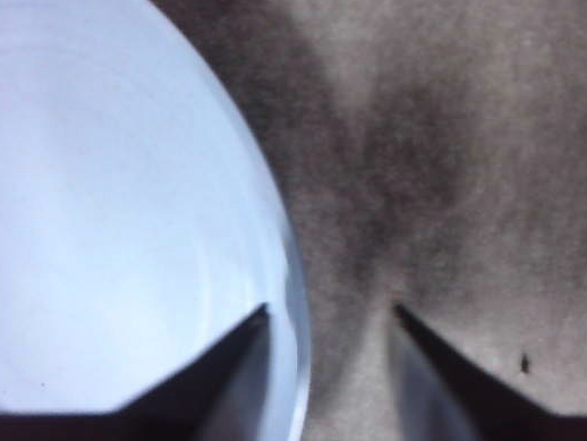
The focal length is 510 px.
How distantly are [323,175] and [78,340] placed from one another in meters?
0.091

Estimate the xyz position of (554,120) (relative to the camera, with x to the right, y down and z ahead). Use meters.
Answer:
(0.059, -0.023, 0.112)

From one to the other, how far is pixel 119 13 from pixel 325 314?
99mm

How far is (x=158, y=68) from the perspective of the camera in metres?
0.138

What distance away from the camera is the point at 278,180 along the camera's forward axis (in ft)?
0.470

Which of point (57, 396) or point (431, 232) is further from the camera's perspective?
point (57, 396)

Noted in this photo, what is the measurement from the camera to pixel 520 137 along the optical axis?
0.381ft

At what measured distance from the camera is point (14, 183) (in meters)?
0.156

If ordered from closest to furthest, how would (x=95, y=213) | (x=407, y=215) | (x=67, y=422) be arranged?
1. (x=67, y=422)
2. (x=407, y=215)
3. (x=95, y=213)

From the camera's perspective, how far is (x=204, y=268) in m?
0.146

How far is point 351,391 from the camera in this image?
0.151 meters

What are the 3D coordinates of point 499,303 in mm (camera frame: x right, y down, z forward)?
(52, 21, 128)

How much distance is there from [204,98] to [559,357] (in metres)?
0.113

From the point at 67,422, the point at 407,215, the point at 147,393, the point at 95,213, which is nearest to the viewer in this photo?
the point at 67,422

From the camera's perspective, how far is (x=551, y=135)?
0.114 m

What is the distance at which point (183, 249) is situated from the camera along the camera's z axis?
0.147m

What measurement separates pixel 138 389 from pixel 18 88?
0.093 m

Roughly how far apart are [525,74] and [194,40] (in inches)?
3.40

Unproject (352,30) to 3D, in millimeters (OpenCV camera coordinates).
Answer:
(15, -47, 125)

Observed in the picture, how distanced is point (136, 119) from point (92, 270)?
0.047 m

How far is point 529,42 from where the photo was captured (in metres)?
0.111

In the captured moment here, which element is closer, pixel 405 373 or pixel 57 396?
pixel 405 373

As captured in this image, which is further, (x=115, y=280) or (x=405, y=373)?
(x=115, y=280)
